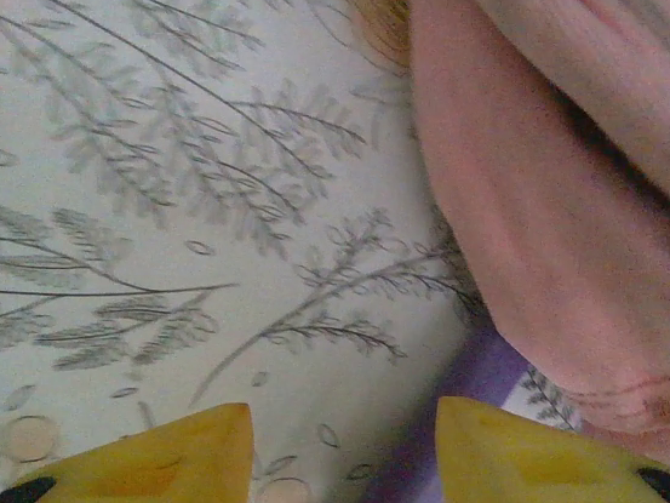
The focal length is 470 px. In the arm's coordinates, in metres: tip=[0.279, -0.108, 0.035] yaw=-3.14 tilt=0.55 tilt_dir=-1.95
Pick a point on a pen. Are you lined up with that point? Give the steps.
Pen: pixel (423, 445)
Going straight down, the gripper lands at: (324, 398)
Offset right in the picture ~ 0.024 m
Offset up in the picture ~ -0.012 m
Picture right, in the arm's axes = (cos(yaw), sin(yaw)) = (cos(-3.14), sin(-3.14)) = (-1.000, -0.002)
Picture up, in the arm's axes = (-sin(yaw), cos(yaw)) = (0.002, -1.000)
Move = offset right * picture right + offset up * picture up = 0.024 * (-1.000, -0.002) + (-0.012) * (0.002, -1.000) = (-0.024, 0.012) m
New position = tip + move = (0.279, -0.108) + (-0.024, 0.012) = (0.255, -0.096) m
Distance to move = sqrt((-0.024)**2 + 0.012**2) = 0.027 m
Lined up (within 0.02 m)? 0.027 >= 0.02, so no
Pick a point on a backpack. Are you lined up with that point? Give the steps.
Backpack: pixel (574, 203)
Going straight down, the gripper lands at: (324, 398)
Offset right in the picture ~ 0.052 m
Offset up in the picture ~ 0.045 m
Picture right, in the arm's axes = (cos(yaw), sin(yaw)) = (cos(-3.14), sin(-3.14)) = (-1.000, -0.002)
Picture up, in the arm's axes = (-sin(yaw), cos(yaw)) = (0.002, -1.000)
Move = offset right * picture right + offset up * picture up = 0.052 * (-1.000, -0.002) + 0.045 * (0.002, -1.000) = (-0.052, -0.045) m
New position = tip + move = (0.279, -0.108) + (-0.052, -0.045) = (0.227, -0.153) m
Distance to move = sqrt((-0.052)**2 + (-0.045)**2) = 0.069 m
Lined up (within 0.02 m)? 0.069 >= 0.02, so no
